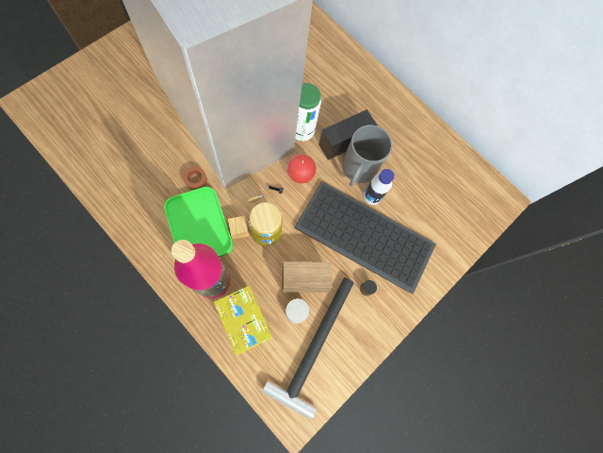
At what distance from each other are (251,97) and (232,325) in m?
0.378

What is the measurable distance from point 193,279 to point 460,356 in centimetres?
151.5

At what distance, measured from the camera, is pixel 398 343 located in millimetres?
825

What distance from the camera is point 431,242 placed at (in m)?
0.881

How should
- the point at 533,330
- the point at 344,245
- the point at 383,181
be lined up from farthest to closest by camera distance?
the point at 533,330
the point at 344,245
the point at 383,181

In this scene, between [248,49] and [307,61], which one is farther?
[307,61]

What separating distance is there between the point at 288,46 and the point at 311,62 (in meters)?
0.471

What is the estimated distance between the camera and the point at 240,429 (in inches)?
62.47

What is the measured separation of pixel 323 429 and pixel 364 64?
141.1cm

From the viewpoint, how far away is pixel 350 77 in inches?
39.59

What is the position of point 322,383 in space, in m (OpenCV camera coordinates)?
(0.044, 0.322, 0.790)

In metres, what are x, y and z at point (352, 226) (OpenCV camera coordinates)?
(0.117, -0.001, 0.873)

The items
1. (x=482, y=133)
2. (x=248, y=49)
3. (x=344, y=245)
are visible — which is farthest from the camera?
(x=482, y=133)

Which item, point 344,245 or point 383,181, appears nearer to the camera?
point 383,181

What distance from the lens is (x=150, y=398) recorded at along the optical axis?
1.593 m

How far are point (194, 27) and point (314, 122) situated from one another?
42.9cm

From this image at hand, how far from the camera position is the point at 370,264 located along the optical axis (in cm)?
85.4

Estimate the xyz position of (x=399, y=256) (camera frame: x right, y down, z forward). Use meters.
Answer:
(0.221, 0.067, 0.862)

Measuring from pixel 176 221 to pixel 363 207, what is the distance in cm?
42.4

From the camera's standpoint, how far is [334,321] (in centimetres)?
81.4

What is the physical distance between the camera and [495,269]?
6.133 feet

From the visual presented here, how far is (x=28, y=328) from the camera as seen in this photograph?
1.631 meters

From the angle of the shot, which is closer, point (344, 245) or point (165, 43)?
point (165, 43)
